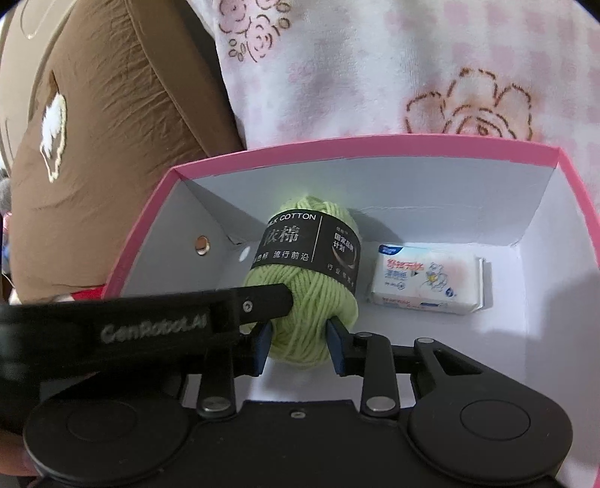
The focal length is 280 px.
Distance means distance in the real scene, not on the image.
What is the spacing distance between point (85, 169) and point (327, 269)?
10.66 inches

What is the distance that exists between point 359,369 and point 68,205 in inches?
14.32

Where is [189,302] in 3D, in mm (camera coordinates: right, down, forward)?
(-33, 14, 77)

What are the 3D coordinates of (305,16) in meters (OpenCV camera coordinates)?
(0.004, -0.150, 0.127)

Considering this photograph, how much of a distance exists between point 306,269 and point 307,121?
10.6 cm

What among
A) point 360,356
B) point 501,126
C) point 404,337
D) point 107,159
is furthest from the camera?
point 107,159

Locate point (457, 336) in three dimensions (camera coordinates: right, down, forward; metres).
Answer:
(0.115, 0.059, 0.172)

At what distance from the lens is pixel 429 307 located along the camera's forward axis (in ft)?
0.590

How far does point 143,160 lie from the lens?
0.705 ft

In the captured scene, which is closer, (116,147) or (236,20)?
(236,20)

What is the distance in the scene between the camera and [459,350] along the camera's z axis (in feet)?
0.548

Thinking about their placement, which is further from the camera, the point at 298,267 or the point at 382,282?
the point at 382,282

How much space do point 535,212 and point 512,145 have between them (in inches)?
2.65

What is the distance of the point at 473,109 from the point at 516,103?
33mm

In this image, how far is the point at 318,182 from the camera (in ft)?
0.612

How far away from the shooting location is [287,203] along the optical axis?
0.202 m

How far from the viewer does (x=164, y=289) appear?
0.206 m

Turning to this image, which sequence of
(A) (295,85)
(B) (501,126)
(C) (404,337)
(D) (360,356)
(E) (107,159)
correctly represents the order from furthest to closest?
(E) (107,159), (C) (404,337), (A) (295,85), (B) (501,126), (D) (360,356)

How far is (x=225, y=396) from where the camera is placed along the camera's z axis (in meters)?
0.061

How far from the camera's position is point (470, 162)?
0.136m

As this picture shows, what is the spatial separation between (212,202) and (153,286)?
8.8 centimetres

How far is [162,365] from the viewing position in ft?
0.237
